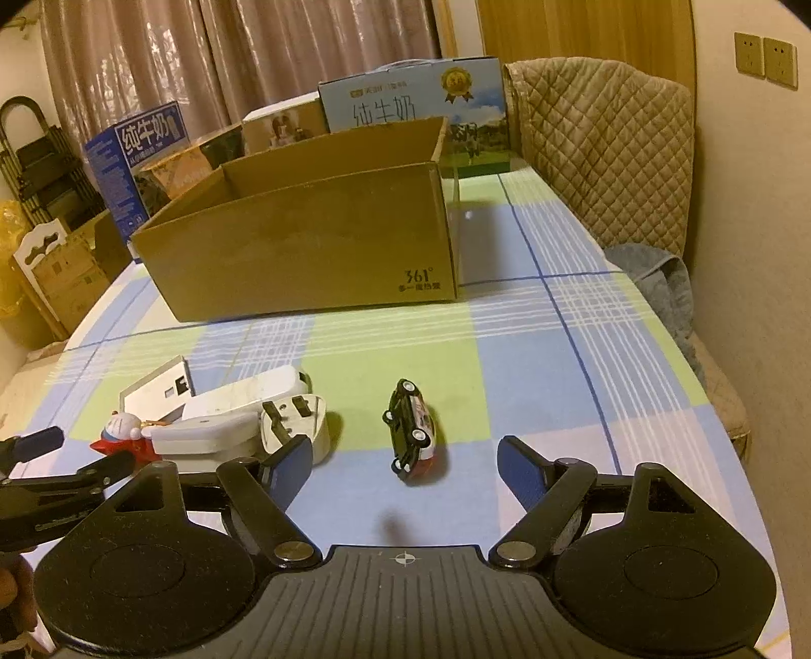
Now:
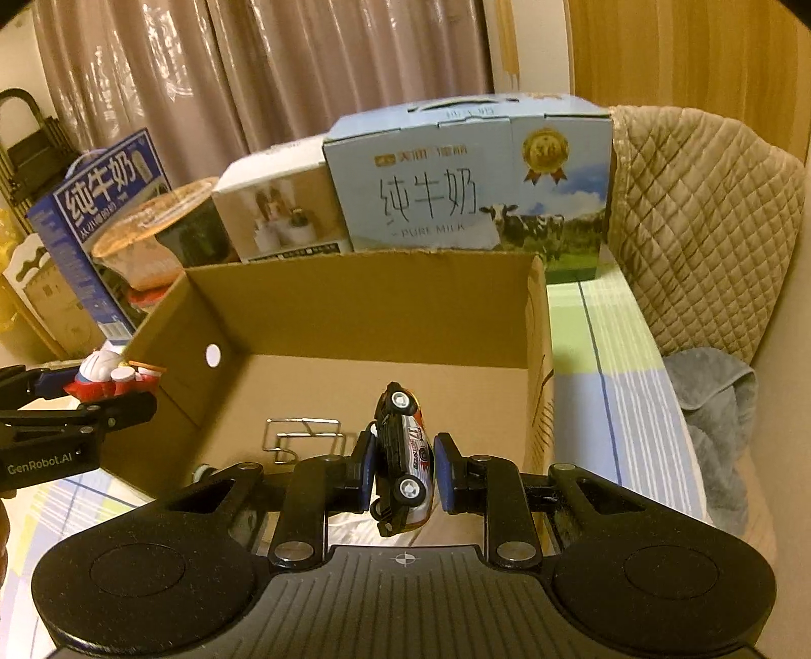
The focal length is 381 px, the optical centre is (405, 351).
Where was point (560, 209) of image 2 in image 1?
[473, 118]
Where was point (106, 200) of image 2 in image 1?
[148, 144]
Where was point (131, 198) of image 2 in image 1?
[164, 147]
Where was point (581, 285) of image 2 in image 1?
[499, 176]
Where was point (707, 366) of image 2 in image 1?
[632, 254]
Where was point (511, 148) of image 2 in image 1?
[434, 81]
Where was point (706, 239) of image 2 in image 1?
[606, 150]
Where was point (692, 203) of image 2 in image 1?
[585, 121]
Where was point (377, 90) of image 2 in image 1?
hidden
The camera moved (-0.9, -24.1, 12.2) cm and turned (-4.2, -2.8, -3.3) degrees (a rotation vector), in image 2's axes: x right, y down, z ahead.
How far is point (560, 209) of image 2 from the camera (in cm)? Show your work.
Same point in image 1: (473, 118)
Lens distortion: too large to triangulate
Estimated depth ≈ 34.3 cm
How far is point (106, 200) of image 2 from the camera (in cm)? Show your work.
Same point in image 1: (148, 144)
Lens distortion: too large to triangulate
Estimated depth ≈ 38.5 cm
